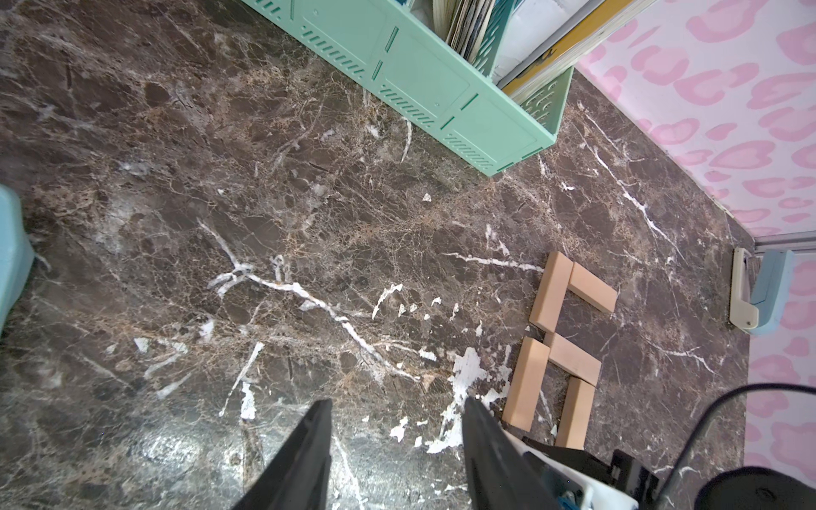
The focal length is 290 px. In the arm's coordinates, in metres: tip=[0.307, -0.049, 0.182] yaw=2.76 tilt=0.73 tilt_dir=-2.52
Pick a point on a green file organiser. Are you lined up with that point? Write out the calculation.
Green file organiser: at (369, 38)
Going straight down, the gripper lands at: (314, 343)
Gap right in the image ≈ 0.025 m
Gap up in the image ≈ 0.232 m
Image right, in the arm's axes = (cos(yaw), sin(yaw)) = (cos(2.76), sin(2.76)) = (-0.928, 0.372)
Image up, in the arm's axes = (-sin(yaw), cos(yaw)) = (-0.372, -0.928)
Move = gap right * image right + gap up * image up = 0.025 * (-0.928, 0.372) + 0.232 * (-0.372, -0.928) = (-0.110, -0.206) m
New position = tip + move = (0.307, -0.049) + (-0.110, -0.206) = (0.197, -0.255) m
Length of the move = sqrt((-0.110)^2 + (-0.206)^2) = 0.234 m
Lined up (within 0.02 m)? 0.234 >= 0.02, so no
